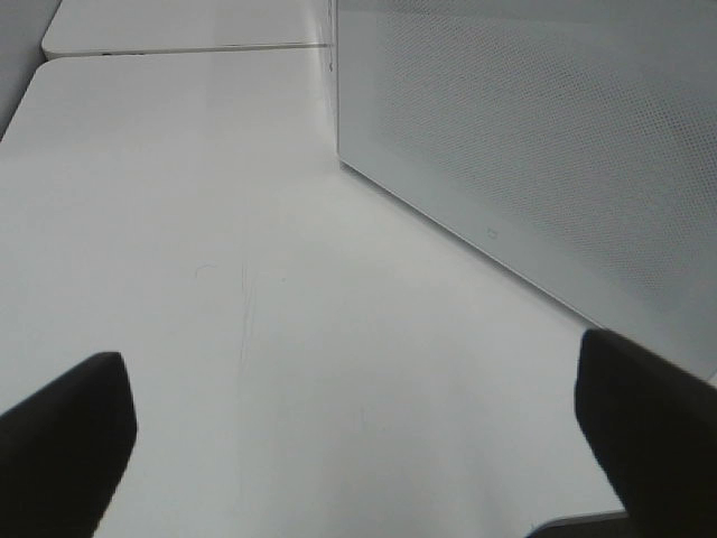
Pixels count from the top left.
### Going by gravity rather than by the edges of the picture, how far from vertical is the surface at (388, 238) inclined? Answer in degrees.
90

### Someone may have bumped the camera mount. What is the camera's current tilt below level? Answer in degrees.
51

